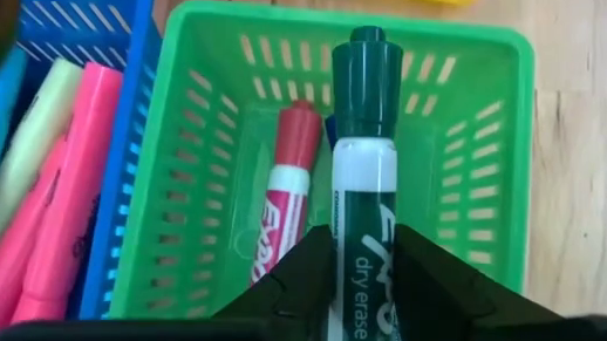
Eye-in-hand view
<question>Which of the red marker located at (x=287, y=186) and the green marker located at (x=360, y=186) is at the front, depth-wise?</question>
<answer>The green marker</answer>
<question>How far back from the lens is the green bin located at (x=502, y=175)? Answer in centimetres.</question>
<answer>Roughly 11.0 centimetres</answer>
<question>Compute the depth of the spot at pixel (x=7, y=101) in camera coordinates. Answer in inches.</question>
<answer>Roughly 6.3 inches</answer>
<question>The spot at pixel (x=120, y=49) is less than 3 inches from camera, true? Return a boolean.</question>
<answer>False</answer>
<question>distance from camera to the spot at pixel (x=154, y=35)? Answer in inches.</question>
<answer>Roughly 5.2 inches</answer>
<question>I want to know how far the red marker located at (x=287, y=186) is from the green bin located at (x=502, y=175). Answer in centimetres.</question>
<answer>Roughly 7.7 centimetres</answer>
